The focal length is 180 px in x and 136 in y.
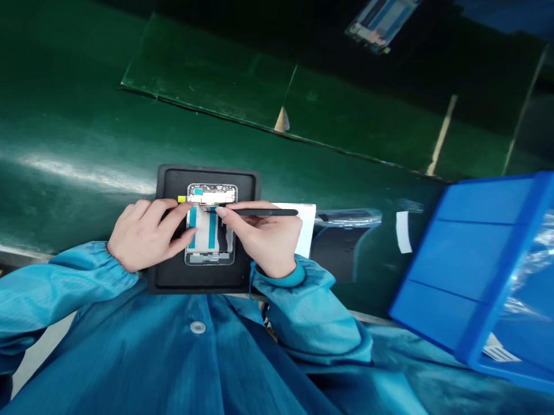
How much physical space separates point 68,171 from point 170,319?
0.320 m

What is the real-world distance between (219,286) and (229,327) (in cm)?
6.5

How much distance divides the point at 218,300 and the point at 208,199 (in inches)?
9.05

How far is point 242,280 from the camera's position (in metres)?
0.304

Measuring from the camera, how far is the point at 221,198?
0.269 metres

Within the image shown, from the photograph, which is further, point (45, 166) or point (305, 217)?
point (305, 217)

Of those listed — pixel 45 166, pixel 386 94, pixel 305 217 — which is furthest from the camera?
pixel 386 94

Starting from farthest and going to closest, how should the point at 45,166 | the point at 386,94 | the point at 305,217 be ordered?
the point at 386,94
the point at 305,217
the point at 45,166

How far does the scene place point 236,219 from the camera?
0.233m

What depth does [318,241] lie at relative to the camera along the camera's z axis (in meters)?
0.382

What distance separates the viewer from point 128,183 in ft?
0.677

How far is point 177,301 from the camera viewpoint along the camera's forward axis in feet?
0.882

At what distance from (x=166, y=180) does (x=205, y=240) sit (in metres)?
0.134

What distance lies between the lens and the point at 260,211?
0.241 metres

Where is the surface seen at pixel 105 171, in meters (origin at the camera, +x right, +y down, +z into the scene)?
(-0.226, -0.069, 0.187)

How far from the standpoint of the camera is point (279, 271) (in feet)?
0.812

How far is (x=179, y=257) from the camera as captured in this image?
24.7cm

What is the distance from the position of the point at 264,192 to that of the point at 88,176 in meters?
0.280

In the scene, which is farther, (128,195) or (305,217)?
(305,217)

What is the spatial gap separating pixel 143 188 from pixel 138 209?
68 mm

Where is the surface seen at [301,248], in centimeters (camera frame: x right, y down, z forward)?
(3.5, 8.8, 36.2)

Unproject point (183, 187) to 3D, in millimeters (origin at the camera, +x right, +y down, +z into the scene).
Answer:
(-124, -40, 243)
